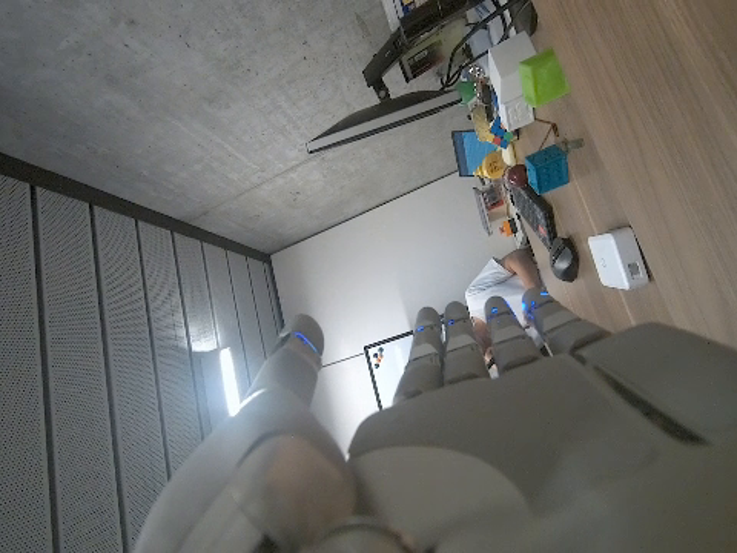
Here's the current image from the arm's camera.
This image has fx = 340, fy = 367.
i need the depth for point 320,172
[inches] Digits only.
74

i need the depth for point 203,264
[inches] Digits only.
78

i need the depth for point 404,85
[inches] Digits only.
60

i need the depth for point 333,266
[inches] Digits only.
97

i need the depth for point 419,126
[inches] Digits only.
70

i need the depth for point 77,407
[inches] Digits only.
46

